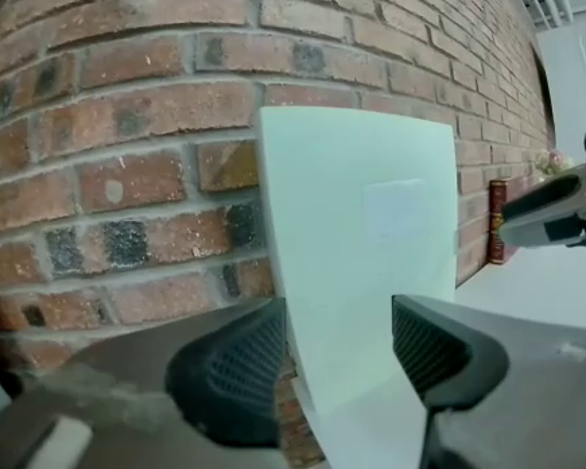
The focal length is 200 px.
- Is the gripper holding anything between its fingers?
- No, the gripper's fingers are open and don't appear to be holding anything.
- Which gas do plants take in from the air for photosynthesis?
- Carbon dioxide
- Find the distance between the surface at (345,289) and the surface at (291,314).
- roughly 5.2 cm
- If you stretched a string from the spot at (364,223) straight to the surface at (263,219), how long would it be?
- roughly 10.0 cm
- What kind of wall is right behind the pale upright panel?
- A brick wall
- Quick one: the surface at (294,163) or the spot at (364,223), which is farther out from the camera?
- the spot at (364,223)
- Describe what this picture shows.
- A wide-angle view past two dark gripper fingers shows a pale greenish-white panel against a wall, with a red book standing on a white surface to the right.
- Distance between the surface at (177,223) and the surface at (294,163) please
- roughly 12.5 cm
